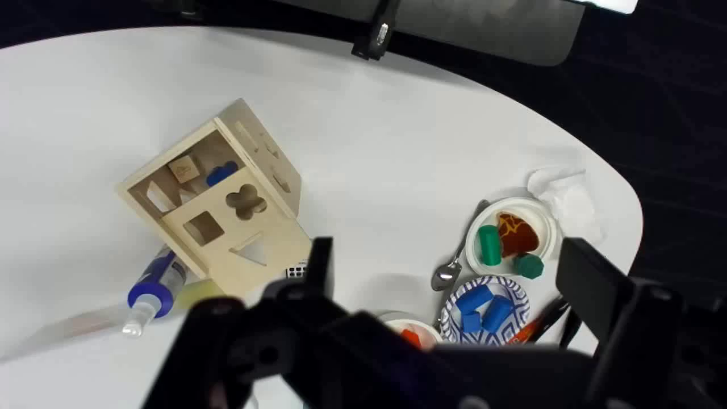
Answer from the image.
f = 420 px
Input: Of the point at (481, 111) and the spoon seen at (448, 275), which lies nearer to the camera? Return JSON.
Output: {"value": "point at (481, 111)"}
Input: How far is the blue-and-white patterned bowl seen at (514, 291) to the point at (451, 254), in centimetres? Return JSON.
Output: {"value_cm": 13.2}
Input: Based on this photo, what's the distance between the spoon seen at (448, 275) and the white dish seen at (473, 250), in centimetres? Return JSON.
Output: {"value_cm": 5.9}
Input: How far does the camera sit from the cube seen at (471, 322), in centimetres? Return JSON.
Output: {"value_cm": 71.5}
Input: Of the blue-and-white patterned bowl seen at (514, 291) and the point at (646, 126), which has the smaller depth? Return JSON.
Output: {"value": "blue-and-white patterned bowl seen at (514, 291)"}
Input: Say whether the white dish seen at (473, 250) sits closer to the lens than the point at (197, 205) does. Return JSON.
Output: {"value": false}
